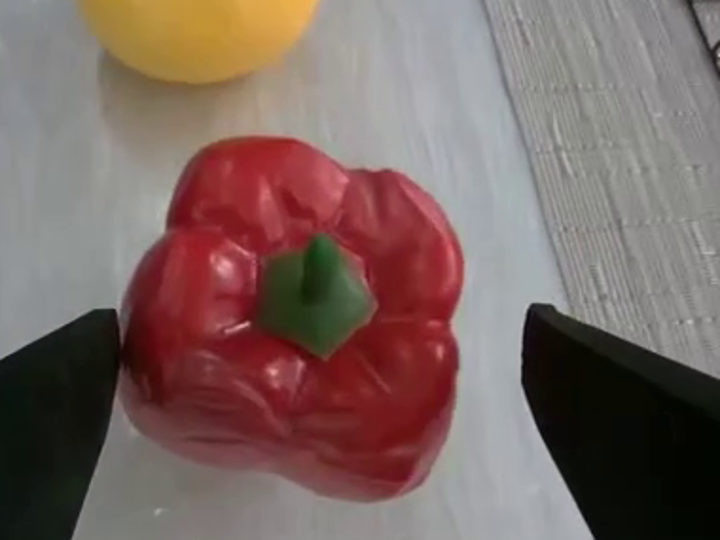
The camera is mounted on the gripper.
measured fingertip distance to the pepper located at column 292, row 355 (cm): 1.0
